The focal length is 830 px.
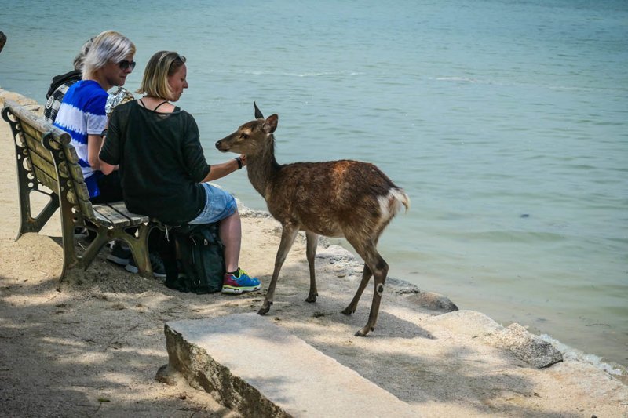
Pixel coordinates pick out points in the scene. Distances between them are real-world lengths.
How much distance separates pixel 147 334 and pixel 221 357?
1.13 meters

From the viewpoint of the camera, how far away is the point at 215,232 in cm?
623

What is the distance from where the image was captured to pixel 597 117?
19.1 metres

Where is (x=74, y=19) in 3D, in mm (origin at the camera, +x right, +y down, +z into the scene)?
(-11331, -8939, 39406)

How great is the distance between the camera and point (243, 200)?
11.1 metres

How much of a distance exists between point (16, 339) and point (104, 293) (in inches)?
38.4

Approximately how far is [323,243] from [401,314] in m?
2.06

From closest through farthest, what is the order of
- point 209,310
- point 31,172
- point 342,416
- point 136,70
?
point 342,416 < point 209,310 < point 31,172 < point 136,70

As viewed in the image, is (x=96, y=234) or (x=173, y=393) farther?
(x=96, y=234)

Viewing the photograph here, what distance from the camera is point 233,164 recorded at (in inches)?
241

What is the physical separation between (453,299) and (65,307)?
377 cm

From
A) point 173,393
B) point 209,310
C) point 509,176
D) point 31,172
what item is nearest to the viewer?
point 173,393

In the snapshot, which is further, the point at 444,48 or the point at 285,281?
the point at 444,48

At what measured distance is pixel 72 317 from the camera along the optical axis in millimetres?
5402

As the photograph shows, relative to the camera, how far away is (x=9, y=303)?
5.55 meters

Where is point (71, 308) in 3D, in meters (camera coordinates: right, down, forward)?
(-1.62, 0.67, 5.57)

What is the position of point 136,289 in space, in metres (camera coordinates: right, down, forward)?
(-1.28, 0.58, 6.02)

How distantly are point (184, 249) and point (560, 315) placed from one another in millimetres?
3648

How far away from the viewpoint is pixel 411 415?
380 cm

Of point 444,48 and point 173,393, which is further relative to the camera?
point 444,48

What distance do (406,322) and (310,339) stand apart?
3.10 feet

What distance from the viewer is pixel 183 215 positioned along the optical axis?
5.98 meters

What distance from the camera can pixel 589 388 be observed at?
17.0ft
